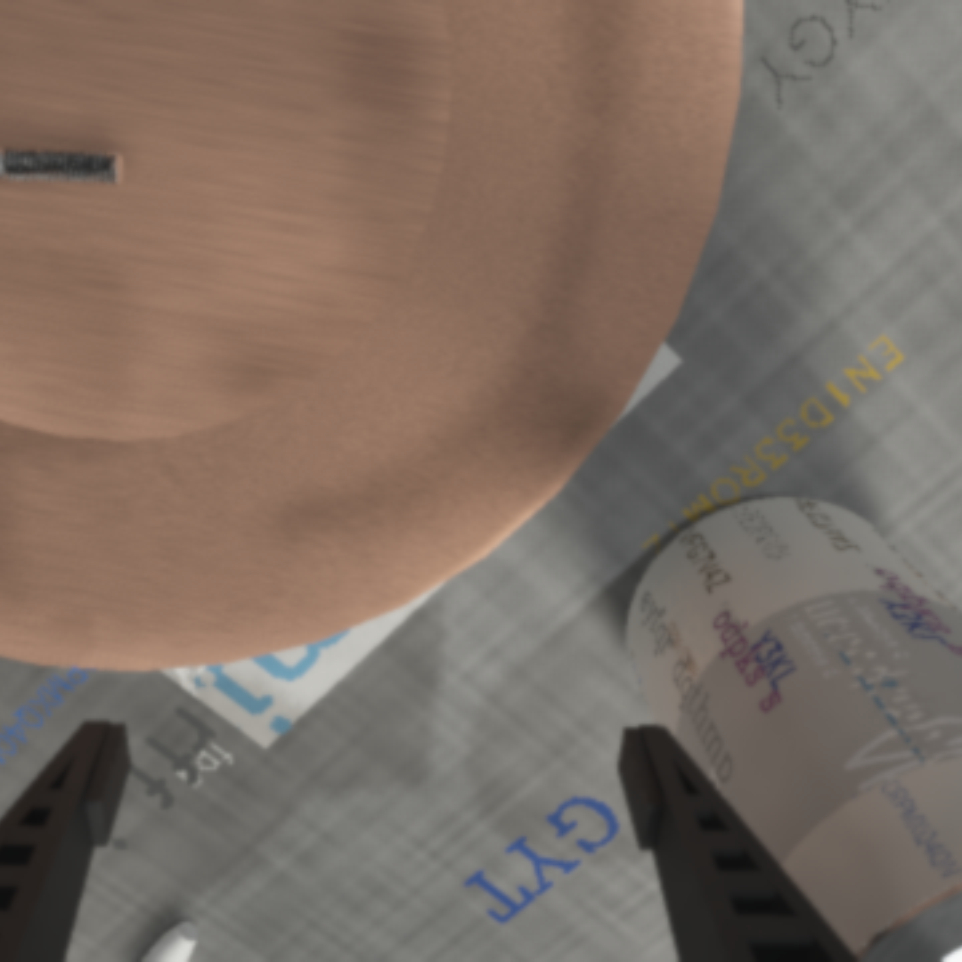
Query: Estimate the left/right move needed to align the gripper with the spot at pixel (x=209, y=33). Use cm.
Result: left: 3.2 cm
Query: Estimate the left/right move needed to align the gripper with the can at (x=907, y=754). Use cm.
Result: right: 7.8 cm
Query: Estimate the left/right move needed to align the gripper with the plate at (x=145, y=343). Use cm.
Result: left: 4.9 cm
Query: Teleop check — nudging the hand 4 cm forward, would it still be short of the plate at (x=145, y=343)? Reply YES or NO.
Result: YES
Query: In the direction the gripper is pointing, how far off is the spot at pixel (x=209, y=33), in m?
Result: 0.097 m
